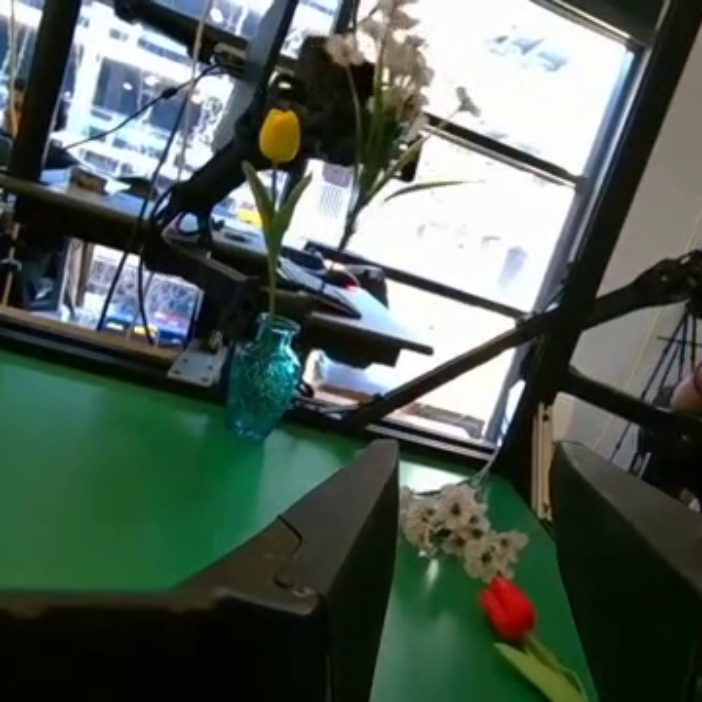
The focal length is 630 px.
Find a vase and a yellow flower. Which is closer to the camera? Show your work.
Vase: pixel (266, 371), depth ≈ 70.7 cm
Yellow flower: pixel (279, 133), depth ≈ 62.7 cm
Comparison: 62.7 < 70.7
Closer: yellow flower
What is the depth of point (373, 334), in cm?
111.0
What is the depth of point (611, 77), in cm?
339.3
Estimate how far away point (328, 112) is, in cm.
62.6
